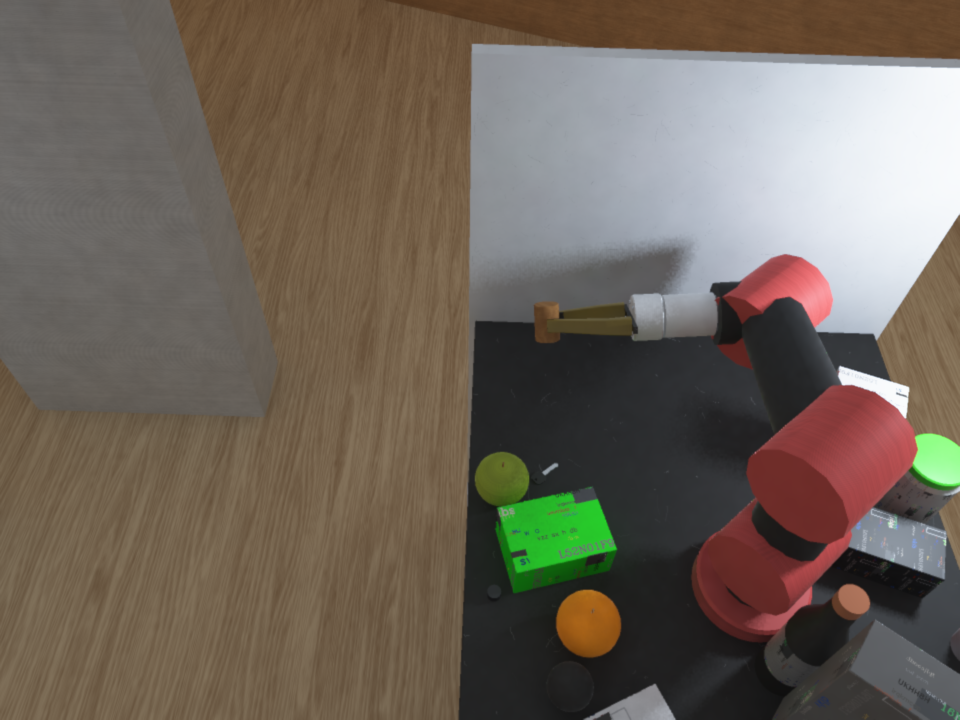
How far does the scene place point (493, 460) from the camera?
3.470ft

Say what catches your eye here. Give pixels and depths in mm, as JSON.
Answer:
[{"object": "jar", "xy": [925, 481], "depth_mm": 987}, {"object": "cylinder", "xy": [541, 321], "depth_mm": 1055}]

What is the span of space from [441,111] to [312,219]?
72.0 centimetres

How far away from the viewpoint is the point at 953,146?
100.3cm

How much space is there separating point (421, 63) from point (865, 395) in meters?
2.72

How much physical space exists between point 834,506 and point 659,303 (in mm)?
384

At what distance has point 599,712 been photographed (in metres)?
0.91

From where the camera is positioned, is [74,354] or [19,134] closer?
[19,134]

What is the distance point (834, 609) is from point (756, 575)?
0.342 ft

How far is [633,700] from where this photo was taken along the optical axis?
92.3cm

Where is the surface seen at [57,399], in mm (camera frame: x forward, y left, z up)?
(2043, 1093, -102)

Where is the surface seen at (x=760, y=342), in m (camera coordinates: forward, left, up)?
(0.937, -0.333, 0.021)

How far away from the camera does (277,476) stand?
1.98 metres

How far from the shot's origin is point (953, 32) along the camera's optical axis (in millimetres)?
2674

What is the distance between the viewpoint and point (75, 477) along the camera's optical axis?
196.6 cm

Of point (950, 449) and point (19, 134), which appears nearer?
point (950, 449)

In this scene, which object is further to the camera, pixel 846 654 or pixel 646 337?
pixel 646 337

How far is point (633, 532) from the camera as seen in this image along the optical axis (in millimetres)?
1068
